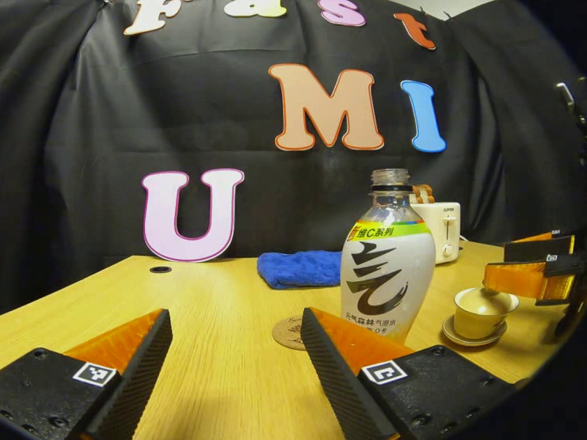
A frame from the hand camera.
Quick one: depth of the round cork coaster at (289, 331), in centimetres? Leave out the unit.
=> 28.0
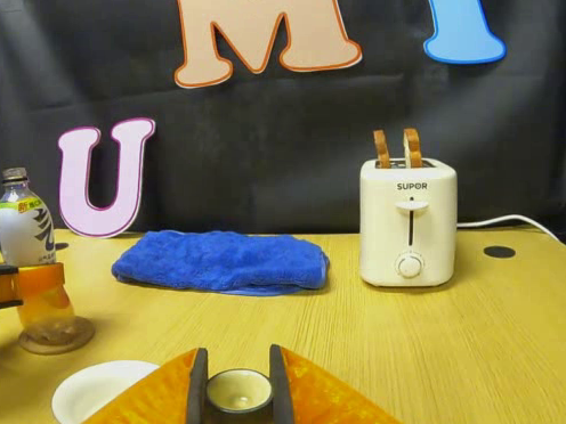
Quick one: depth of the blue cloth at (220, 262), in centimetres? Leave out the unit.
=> 52.6
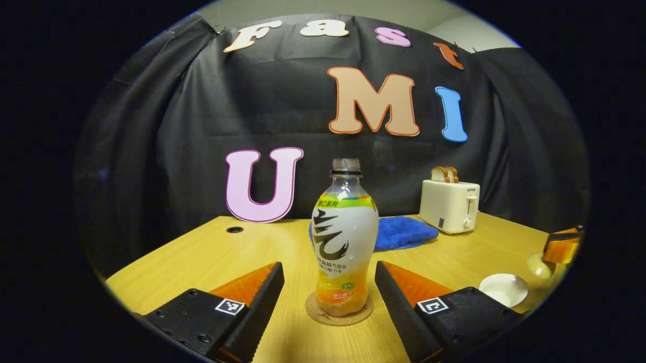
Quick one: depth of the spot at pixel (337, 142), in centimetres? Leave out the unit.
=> 57.0
